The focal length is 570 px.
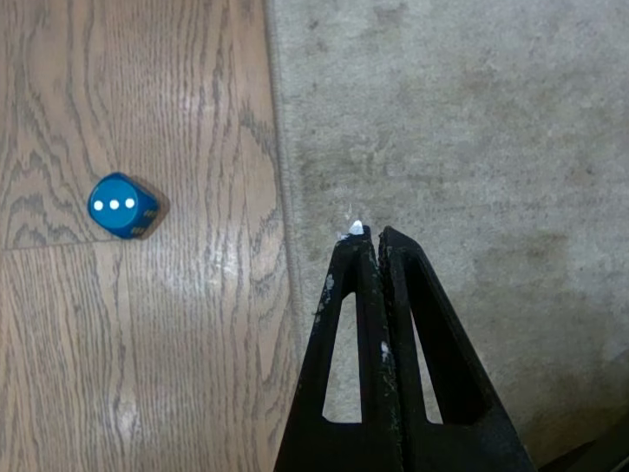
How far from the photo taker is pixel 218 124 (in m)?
0.576

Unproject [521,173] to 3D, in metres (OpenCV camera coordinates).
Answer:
(0.205, -0.062, 0.559)

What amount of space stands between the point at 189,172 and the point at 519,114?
1.091 feet

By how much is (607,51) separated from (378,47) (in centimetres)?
22.6

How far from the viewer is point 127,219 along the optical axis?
52.3cm

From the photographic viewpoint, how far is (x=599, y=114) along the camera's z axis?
0.559m

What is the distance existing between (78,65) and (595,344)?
58.6cm

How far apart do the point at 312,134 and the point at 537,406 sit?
1.149 feet

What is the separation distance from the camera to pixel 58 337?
0.572 metres

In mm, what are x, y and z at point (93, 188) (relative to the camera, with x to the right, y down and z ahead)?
(-223, -47, 577)

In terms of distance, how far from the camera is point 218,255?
1.869 feet

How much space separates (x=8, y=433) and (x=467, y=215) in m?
0.515

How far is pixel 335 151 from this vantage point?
22.31 inches

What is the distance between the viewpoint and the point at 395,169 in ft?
1.849

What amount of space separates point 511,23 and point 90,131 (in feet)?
1.418

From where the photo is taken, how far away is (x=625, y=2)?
1.847 feet

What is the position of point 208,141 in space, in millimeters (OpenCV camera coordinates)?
(-106, -94, 576)

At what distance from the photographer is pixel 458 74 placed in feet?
1.857
